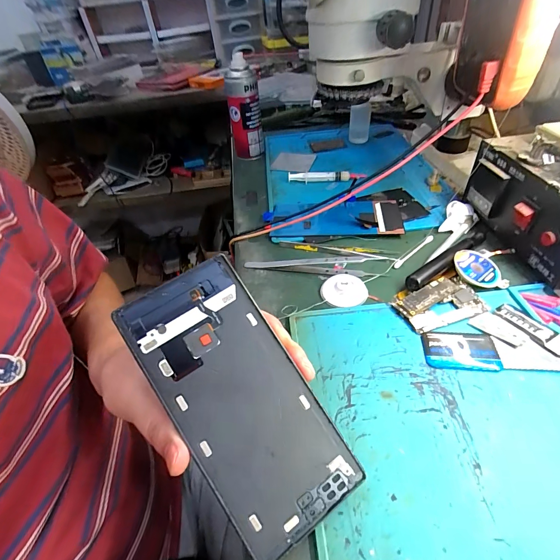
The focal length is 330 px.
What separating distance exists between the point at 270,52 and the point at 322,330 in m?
0.887

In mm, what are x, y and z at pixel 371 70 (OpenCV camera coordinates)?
(108, -248, 385)

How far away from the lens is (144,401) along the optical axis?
0.200m

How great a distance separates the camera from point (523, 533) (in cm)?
18.0

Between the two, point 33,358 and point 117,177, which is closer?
point 33,358

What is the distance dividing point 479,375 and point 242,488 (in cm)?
19.2

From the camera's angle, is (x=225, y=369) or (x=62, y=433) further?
(x=62, y=433)

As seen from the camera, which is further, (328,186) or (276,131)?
(276,131)

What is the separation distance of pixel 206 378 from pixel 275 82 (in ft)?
2.619

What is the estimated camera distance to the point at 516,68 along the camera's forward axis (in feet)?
0.883

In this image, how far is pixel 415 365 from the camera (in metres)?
0.260

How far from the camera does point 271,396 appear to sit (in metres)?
0.196

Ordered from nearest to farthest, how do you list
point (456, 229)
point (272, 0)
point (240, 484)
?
point (240, 484) → point (456, 229) → point (272, 0)

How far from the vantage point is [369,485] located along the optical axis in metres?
0.202

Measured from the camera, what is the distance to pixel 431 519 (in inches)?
7.37

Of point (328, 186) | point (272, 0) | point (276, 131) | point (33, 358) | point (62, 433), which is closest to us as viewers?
point (33, 358)

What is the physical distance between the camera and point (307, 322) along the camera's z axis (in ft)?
0.998

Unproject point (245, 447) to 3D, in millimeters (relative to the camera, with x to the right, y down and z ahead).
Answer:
(-20, 95, 185)

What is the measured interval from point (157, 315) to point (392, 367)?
18.3 centimetres

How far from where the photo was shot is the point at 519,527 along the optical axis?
0.182 metres

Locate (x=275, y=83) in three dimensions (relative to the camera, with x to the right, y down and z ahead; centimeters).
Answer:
(-1.0, -47.0, 77.9)

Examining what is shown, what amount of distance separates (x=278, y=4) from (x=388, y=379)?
1.000 metres

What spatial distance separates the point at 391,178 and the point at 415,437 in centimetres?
37.3
